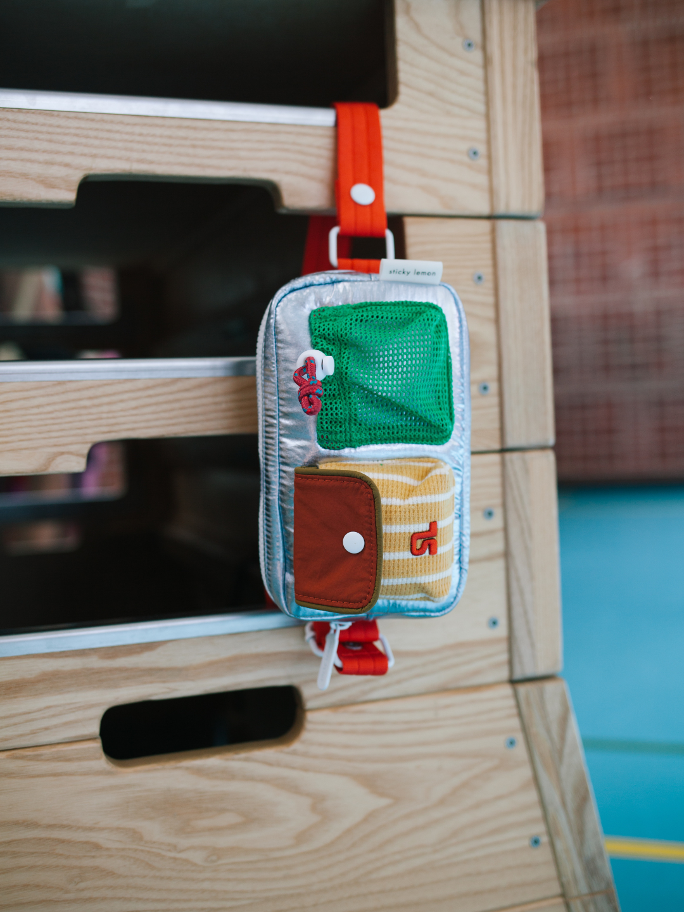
Input: Work out how far the white plastic buckle located at x=335, y=246 is from the yellow striped knit pocket located at x=412, y=525. Answer in millimetres. Number only.
Output: 155
Input: Give your best guess for how wide the green mesh pocket located at x=384, y=374 is. Answer in millimetres. Number only.
Output: 67
Input: What's the physical length of the yellow striped knit pocket located at x=412, y=525? Answer in millimetres. Number only.
Output: 68
Input: Tell me how wide the red strap loop located at x=349, y=187 is. Answer in millimetres. Number only.
Output: 27
Input: Whats the length of the white plastic buckle located at x=335, y=246
Answer in millimetres. Number only.
Output: 35
Input: Actual length of the red strap loop located at x=349, y=187, please. Answer in millimetres. Number only.
Output: 89
